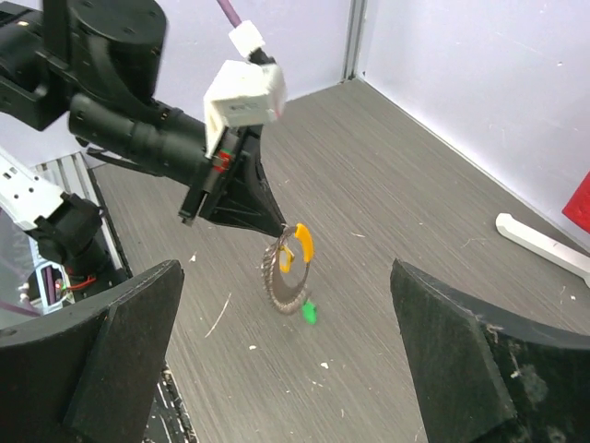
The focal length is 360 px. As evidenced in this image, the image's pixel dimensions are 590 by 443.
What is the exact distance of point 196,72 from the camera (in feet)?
2.613

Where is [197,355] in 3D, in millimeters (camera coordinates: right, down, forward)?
(-132, 186, 516)

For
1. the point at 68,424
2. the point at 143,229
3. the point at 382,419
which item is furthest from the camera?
the point at 143,229

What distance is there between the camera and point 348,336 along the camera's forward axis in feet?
1.754

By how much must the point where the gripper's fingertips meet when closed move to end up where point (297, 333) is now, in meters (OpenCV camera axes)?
(0.013, 0.142, 0.388)

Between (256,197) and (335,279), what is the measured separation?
0.310 m

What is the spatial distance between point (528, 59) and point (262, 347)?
2.132 feet

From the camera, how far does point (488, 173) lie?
2.464 ft

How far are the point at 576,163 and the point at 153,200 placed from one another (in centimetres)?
76.5

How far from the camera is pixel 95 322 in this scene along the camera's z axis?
0.278 feet

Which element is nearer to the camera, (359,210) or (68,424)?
(68,424)

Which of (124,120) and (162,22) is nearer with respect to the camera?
(162,22)

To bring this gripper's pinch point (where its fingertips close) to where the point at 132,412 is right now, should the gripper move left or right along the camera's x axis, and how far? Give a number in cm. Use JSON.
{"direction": "left", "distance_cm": 4.3}

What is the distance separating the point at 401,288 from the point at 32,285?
64.5cm

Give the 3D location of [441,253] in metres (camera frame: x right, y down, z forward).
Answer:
(0.262, 0.048, 0.627)

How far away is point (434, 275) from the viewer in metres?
0.599

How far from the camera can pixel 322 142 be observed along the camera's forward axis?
0.810 metres

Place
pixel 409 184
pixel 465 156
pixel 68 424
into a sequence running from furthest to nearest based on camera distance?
pixel 465 156 → pixel 409 184 → pixel 68 424

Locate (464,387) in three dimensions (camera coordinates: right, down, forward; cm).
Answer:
(4.2, 3.9, 8.7)

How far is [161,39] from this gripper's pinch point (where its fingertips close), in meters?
0.178

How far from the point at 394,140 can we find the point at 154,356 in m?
0.786

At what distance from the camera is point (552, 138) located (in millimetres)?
632

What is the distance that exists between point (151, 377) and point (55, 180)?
0.760 meters

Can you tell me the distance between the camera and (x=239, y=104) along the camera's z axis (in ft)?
0.802

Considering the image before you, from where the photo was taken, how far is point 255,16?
0.781 meters

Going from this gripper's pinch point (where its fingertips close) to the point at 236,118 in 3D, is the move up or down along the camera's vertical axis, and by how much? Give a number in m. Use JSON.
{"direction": "up", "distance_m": 0.093}
